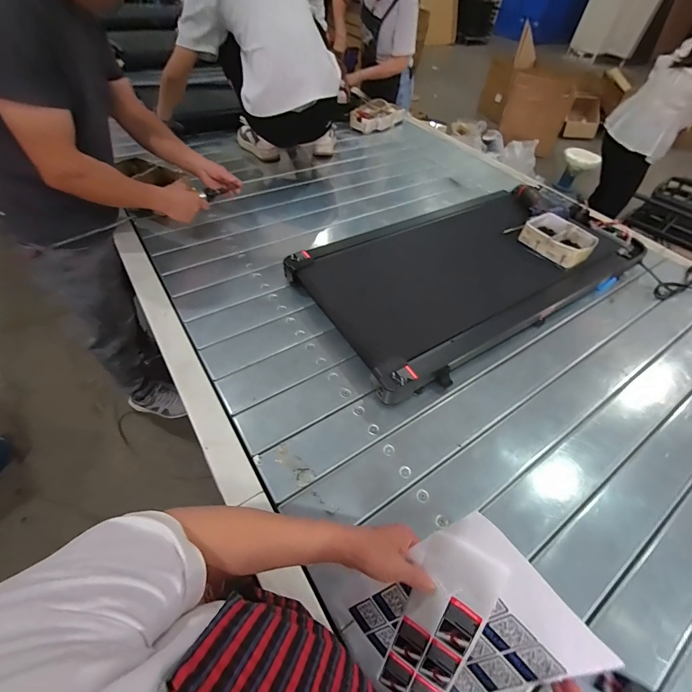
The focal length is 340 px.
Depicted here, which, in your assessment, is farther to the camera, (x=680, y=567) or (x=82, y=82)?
(x=82, y=82)

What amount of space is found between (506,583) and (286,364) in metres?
0.581

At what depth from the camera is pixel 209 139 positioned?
1.621m

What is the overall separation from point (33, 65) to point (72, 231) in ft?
1.225

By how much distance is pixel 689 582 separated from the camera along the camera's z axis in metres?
0.572

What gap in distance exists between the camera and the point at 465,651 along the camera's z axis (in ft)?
1.246

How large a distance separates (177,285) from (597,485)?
1.085 m

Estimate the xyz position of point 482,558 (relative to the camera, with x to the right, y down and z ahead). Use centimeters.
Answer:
(14.0, 21.9, 35.2)

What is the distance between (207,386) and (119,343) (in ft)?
2.239

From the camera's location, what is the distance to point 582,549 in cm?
58.7

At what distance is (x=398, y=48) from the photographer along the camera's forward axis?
73.77 inches

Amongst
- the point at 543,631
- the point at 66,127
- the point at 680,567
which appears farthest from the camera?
the point at 66,127

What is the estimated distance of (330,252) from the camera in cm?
98.8

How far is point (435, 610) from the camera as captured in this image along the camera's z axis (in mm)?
391

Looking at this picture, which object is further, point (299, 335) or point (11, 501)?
point (11, 501)

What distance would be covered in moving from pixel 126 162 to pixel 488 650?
1702 millimetres

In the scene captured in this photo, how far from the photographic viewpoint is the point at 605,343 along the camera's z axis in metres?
0.938

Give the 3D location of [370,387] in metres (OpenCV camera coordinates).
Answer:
(0.055, 0.094, 0.764)

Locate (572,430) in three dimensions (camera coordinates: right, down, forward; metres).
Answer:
(0.480, 0.180, 0.725)

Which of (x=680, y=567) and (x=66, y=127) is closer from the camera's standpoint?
(x=680, y=567)

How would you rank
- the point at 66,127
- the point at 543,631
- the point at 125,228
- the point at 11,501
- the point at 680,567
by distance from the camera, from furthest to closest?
1. the point at 11,501
2. the point at 125,228
3. the point at 66,127
4. the point at 680,567
5. the point at 543,631

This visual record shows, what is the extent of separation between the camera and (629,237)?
114.0 cm

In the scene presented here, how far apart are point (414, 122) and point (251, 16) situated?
1143 millimetres
